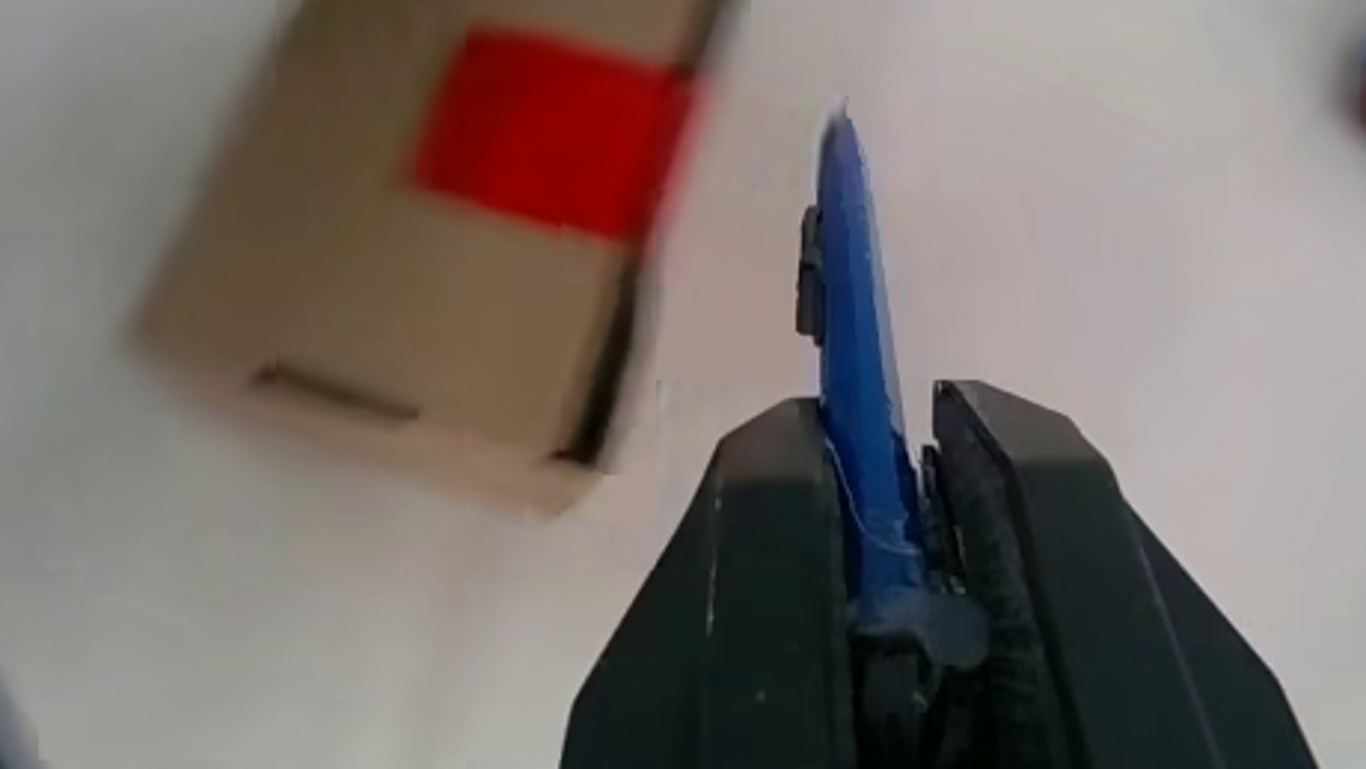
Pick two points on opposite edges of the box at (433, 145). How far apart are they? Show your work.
Physical span ≈ 9.0 cm
Opposite edges: (258, 87), (652, 218)
Apparent span = sqrt((652 - 258)^2 + (218 - 87)^2) = 415 px
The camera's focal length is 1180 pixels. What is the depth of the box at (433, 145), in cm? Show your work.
Depth = focal length * physical span / apparent span = 1180 * 9.0 / 415 = 25.6 cm
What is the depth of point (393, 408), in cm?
23.4
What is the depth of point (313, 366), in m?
0.23
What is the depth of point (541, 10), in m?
0.27
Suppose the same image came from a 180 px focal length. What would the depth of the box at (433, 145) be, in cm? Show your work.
Depth = focal length * physical span / apparent span = 180 * 9.0 / 415 = 3.9 cm
